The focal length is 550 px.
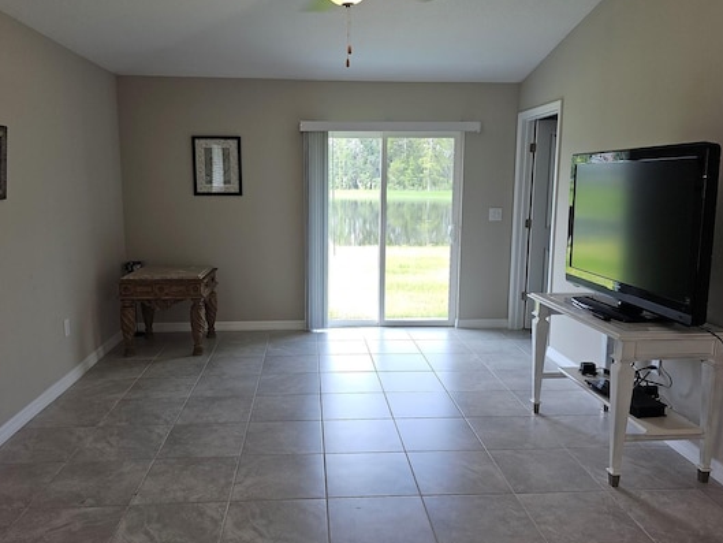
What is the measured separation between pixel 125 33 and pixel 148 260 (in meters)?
2.04

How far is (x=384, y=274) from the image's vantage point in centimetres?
544

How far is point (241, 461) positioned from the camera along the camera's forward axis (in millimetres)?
2841

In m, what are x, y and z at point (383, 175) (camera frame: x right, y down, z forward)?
(0.20, -0.90, 5.24)

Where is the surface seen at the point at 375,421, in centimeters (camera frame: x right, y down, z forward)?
(8, 90, 332)

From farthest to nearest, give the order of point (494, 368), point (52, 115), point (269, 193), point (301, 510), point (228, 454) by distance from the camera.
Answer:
point (269, 193)
point (494, 368)
point (52, 115)
point (228, 454)
point (301, 510)

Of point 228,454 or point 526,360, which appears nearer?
point 228,454

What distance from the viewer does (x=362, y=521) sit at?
2.36 metres

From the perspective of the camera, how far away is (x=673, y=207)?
8.34 feet

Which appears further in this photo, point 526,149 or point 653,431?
point 526,149

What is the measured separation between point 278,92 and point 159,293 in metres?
2.06

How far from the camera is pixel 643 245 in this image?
2.76 m

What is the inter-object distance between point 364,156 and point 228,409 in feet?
9.03

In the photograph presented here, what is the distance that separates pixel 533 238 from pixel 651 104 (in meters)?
2.16

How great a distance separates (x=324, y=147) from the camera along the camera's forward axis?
16.5 feet

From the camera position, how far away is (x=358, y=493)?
2573mm

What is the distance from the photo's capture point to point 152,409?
11.4 feet

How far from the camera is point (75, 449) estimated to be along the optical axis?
295 centimetres

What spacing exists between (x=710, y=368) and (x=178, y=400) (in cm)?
301

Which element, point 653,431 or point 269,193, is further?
point 269,193

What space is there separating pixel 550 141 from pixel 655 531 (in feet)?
11.8

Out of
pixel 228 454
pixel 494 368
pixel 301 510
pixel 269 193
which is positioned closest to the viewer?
pixel 301 510

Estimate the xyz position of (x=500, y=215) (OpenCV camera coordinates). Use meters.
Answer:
(1.33, -0.54, 5.32)
